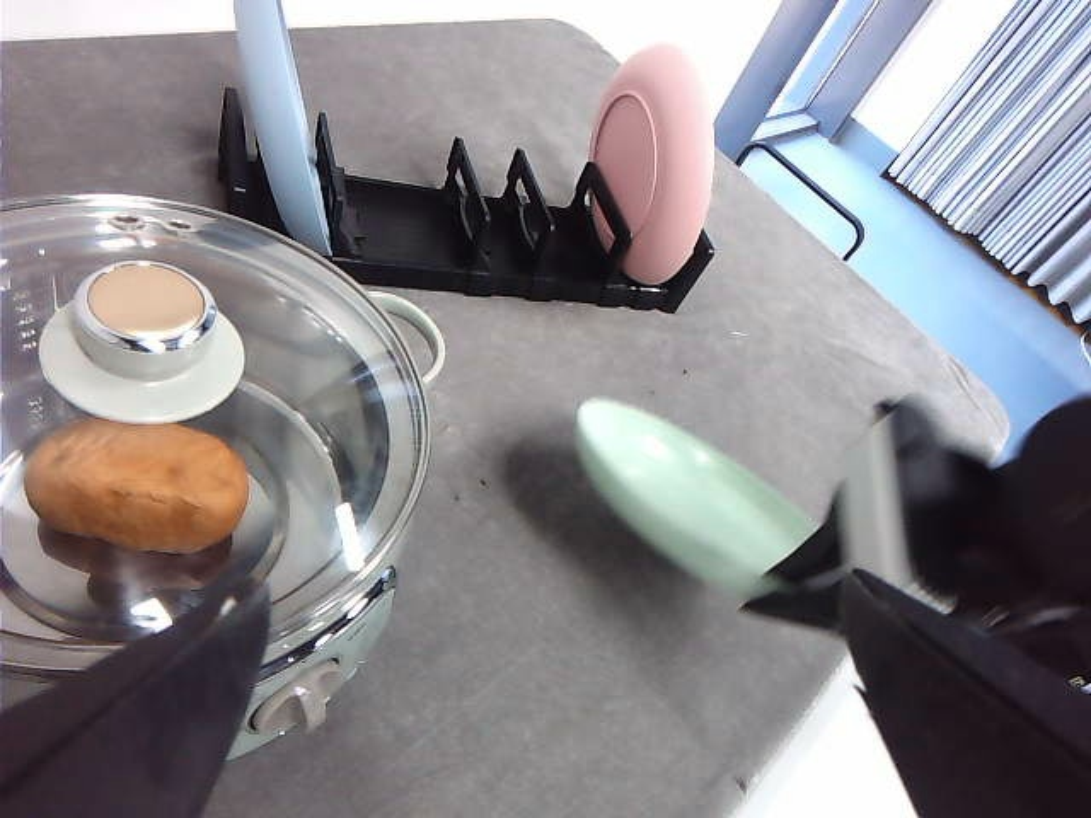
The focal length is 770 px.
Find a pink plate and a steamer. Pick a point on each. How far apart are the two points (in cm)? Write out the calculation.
Pink plate: at (657, 162), depth ≈ 62.2 cm
Steamer: at (326, 513), depth ≈ 44.4 cm
Difference across the image ≈ 33.2 cm
Depth difference = 62.2 − 44.4 = 17.8 cm
Straight-line distance = √(difference across the image² + depth difference²) = √(33.2² + 17.8²) = 37.7 cm
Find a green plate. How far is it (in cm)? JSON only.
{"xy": [682, 495], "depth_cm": 51.0}
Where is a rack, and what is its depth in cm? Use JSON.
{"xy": [462, 230], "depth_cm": 68.5}
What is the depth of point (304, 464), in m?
0.46
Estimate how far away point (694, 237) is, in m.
0.66
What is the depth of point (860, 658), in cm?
11.2
